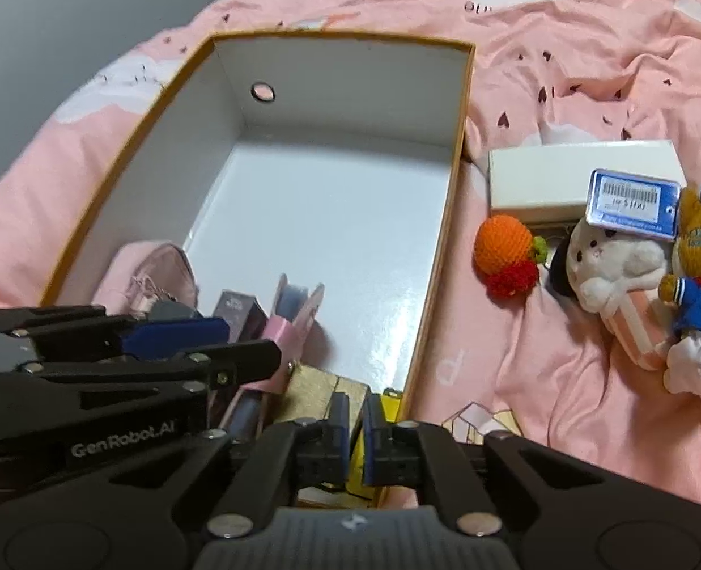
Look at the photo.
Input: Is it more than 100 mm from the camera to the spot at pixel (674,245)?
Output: yes
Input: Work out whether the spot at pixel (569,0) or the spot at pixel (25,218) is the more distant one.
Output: Farther: the spot at pixel (569,0)
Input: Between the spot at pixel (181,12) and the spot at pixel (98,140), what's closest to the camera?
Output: The spot at pixel (98,140) is nearer the lens.
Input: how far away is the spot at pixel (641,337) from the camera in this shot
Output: Approximately 204 mm.
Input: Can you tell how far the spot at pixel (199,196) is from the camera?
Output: Looks like 355 mm.
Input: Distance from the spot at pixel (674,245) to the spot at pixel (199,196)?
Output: I'd say 364 mm.
